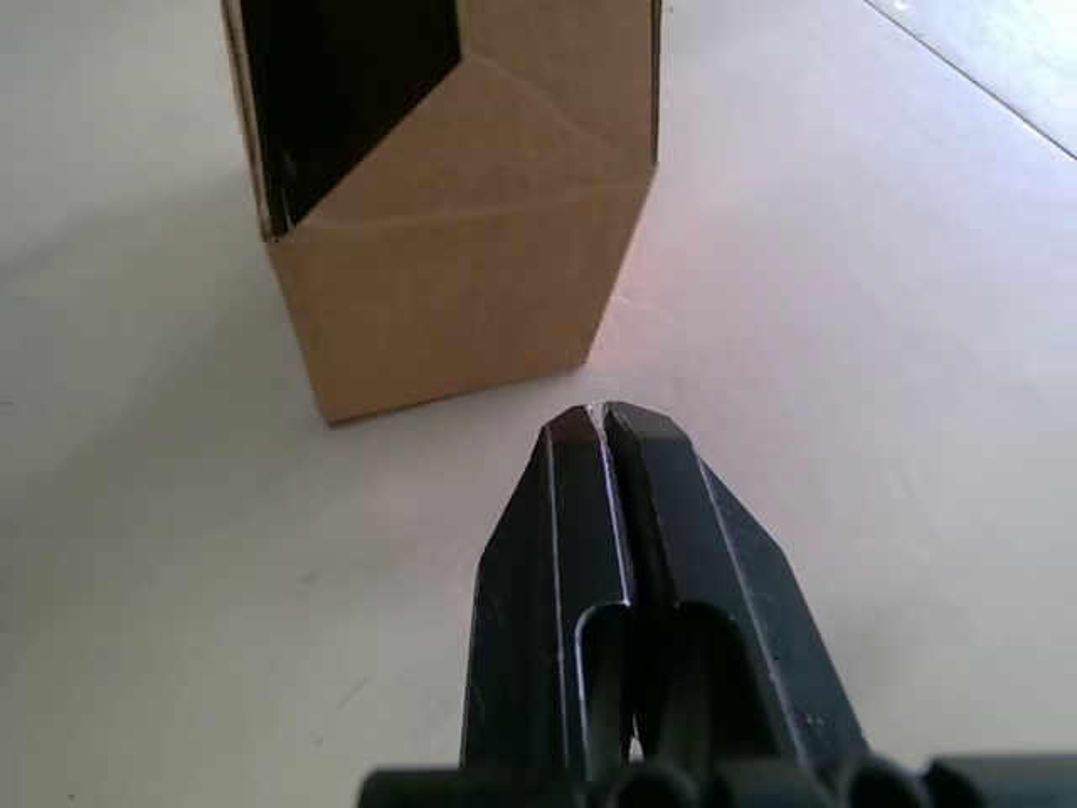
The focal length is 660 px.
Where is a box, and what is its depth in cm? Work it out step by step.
Location: (455, 253)
Edges: (258, 212), (640, 212)
Size in the image = 640 - 258 = 382 px
Real size ≈ 6.3 cm
Depth = focal length × real size / size in the image = 660 × 6.3 / 382 = 10.9 cm
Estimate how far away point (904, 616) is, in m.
0.126
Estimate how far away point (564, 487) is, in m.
0.072
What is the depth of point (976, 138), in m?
0.201
